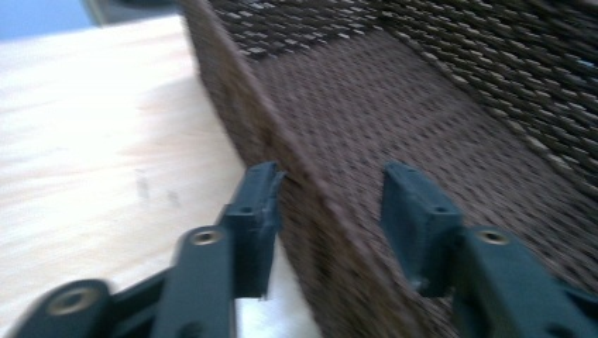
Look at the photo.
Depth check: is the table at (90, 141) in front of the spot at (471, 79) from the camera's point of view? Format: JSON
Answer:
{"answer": true}
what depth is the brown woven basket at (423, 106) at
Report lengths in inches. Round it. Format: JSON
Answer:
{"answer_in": 12}
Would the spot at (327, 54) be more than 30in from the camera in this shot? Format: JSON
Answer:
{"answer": false}
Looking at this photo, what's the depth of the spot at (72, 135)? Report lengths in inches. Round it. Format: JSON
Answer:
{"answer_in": 11}
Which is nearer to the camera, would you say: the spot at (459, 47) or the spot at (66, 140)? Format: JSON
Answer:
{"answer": "spot at (66, 140)"}
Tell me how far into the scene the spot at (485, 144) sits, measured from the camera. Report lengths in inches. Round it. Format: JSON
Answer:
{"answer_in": 11}
